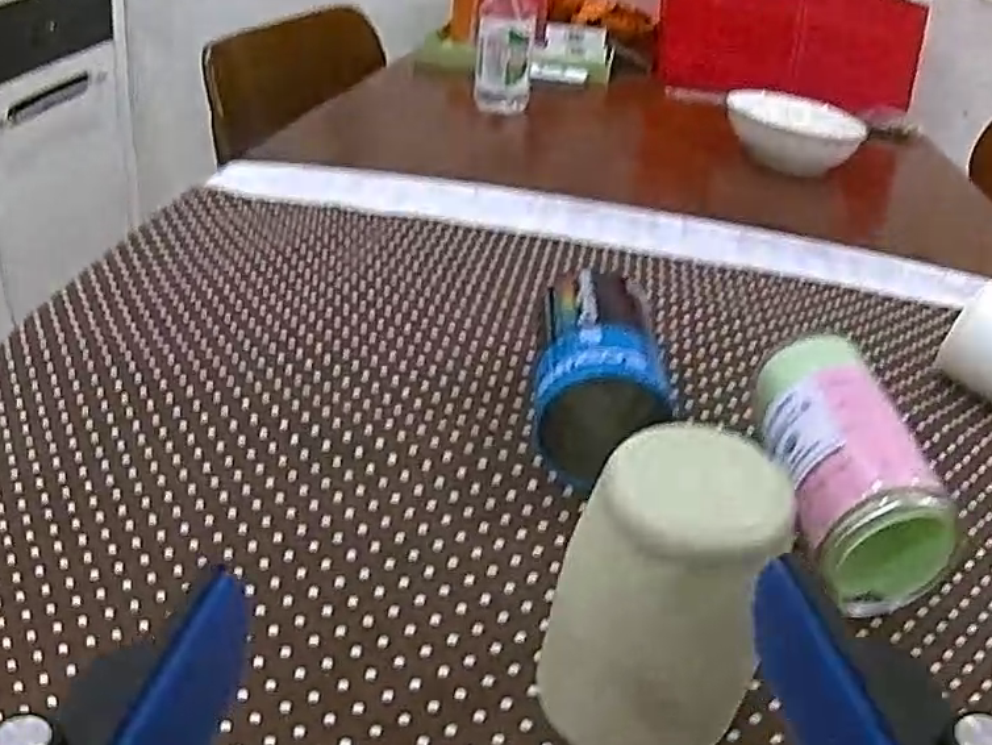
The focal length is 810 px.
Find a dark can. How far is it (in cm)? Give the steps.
Position in the image: (603, 385)
Opposite edges: (536, 379), (669, 379)
Span in pixels = 669 - 536 = 133 px
Physical span: about 6.1 cm
Depth = focal length * physical span / span in pixels = 810 * 6.1 / 133 = 37.2 cm
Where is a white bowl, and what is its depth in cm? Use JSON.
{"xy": [792, 134], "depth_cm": 81.0}
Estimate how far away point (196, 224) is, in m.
0.611
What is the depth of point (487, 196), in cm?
69.1
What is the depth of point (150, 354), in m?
0.453
